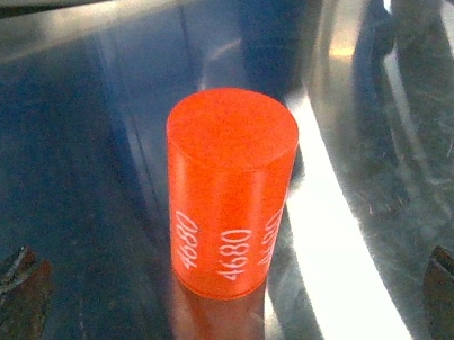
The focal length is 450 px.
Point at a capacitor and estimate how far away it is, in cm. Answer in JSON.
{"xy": [231, 190], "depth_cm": 15.3}
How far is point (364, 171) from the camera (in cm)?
27.2
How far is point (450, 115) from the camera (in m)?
0.320
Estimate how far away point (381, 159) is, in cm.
28.2
